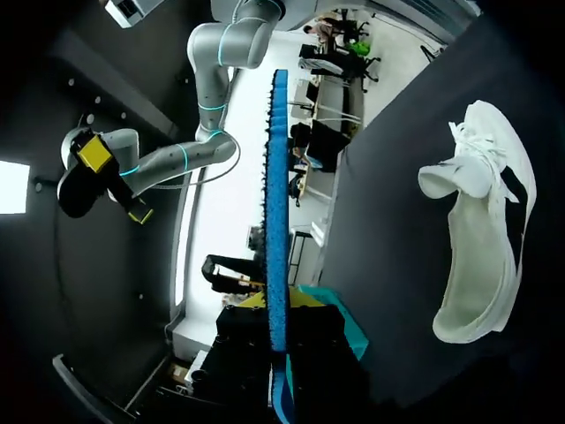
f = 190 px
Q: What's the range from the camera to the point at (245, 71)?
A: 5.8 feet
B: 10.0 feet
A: B
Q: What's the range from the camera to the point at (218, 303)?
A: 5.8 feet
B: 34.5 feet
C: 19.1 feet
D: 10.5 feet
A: D
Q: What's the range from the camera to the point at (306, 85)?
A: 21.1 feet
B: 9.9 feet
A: B
